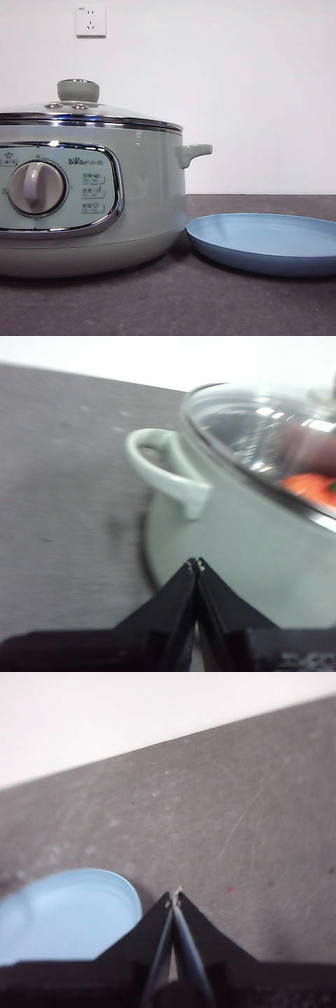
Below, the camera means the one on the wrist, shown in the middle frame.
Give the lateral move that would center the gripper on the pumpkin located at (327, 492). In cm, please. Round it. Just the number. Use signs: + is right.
+11

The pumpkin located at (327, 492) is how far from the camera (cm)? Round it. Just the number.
25

